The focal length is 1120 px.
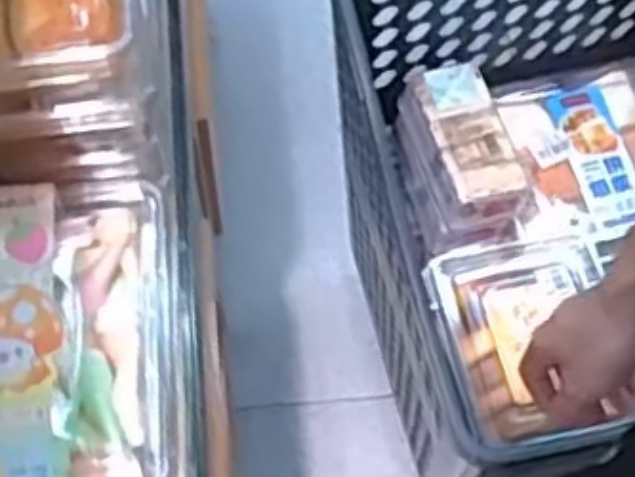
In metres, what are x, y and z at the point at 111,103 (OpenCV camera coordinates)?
(-0.123, -0.080, 0.665)

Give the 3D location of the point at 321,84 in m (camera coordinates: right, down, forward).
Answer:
(0.005, -0.205, 1.494)

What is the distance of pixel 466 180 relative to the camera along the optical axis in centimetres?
97.6

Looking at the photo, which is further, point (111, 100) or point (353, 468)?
point (353, 468)

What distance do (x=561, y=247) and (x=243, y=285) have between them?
42.0 centimetres

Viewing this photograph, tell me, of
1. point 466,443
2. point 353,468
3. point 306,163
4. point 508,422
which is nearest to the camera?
point 466,443

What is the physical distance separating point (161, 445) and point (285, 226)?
0.70 m

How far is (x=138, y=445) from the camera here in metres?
0.68

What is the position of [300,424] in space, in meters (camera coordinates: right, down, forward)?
(-0.020, 0.211, 1.282)

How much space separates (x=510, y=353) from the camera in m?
0.94

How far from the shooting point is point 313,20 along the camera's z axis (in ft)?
4.99

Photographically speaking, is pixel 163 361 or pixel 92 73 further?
pixel 163 361

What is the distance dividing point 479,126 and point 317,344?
0.40 m

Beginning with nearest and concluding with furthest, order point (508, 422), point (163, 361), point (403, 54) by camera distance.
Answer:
1. point (163, 361)
2. point (508, 422)
3. point (403, 54)

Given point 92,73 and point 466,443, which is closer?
point 92,73

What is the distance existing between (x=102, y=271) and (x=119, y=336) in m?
0.04

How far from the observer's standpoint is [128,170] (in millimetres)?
723

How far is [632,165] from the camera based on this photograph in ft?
3.53

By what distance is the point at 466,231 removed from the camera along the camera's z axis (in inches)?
40.15

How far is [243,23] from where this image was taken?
1492 mm

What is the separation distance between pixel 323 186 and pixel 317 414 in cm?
30.2

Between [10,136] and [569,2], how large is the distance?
55.4 centimetres

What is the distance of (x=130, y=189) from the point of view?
71.6cm
